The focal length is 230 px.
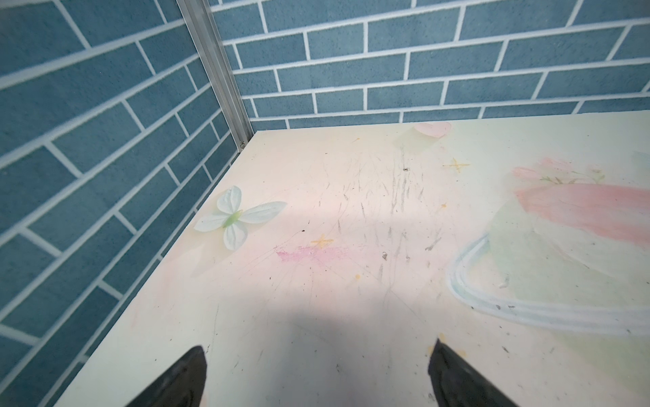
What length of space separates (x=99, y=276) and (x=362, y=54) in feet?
1.404

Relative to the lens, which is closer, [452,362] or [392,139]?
[452,362]

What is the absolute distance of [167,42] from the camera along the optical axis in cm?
31.5

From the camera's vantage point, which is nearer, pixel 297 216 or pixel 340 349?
pixel 340 349

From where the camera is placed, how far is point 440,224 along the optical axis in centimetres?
22.8

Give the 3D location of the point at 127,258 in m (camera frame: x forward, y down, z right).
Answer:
(0.274, 0.053, -0.232)

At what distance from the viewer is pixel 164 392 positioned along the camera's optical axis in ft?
0.221

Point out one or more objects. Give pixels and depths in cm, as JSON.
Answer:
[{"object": "pale printed butterfly", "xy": [233, 218], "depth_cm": 28.4}]

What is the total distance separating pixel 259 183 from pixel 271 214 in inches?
2.74

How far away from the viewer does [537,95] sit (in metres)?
0.326

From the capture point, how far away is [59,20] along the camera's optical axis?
210mm

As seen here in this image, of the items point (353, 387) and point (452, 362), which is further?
point (353, 387)

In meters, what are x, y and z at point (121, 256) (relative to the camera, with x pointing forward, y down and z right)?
(0.268, 0.050, -0.235)

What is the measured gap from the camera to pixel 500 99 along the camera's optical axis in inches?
13.29

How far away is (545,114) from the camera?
1.115 feet

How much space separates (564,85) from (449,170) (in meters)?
0.211

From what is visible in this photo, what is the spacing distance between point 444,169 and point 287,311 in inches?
9.51

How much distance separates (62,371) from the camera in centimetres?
21.9
